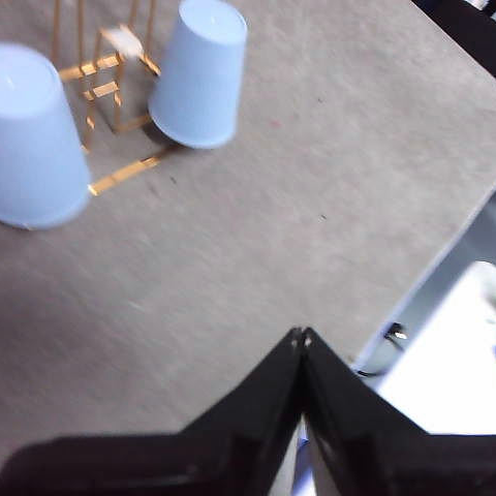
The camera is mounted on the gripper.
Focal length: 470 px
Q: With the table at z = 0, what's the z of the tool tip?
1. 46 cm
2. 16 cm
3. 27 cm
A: 3
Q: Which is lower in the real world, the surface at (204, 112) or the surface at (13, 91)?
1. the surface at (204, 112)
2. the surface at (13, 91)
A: 1
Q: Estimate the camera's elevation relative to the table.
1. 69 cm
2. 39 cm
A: 2
